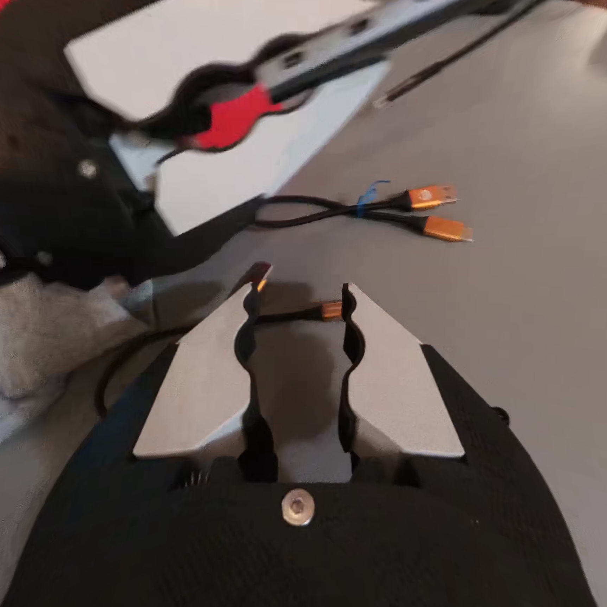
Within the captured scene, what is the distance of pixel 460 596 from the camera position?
0.04 meters

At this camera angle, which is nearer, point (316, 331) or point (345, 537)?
point (345, 537)

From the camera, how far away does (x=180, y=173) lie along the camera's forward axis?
0.11 metres

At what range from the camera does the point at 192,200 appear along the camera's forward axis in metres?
0.11

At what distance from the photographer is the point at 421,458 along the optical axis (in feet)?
0.20

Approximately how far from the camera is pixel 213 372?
0.271 ft

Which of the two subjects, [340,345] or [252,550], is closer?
[252,550]

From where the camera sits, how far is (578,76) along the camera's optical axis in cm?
21.3

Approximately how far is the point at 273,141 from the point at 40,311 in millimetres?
143

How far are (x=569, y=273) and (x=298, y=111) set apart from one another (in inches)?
6.57

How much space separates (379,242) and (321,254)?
3.9 cm

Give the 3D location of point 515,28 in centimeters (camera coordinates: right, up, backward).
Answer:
(18.0, 23.2, -24.6)

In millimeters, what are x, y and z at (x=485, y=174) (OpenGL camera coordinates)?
(123, 87, -193)

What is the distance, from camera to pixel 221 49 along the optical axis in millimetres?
93

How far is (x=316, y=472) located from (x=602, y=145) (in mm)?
266

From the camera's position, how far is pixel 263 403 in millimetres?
156

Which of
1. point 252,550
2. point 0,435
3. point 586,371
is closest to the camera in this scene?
point 252,550

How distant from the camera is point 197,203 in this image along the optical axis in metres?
0.11

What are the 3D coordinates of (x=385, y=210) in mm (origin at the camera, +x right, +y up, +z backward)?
(56, 64, -195)

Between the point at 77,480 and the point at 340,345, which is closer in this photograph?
the point at 77,480

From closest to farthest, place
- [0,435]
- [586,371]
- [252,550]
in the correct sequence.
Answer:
[252,550]
[586,371]
[0,435]

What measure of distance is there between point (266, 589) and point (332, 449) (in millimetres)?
108

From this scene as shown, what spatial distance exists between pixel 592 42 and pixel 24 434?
0.48 metres
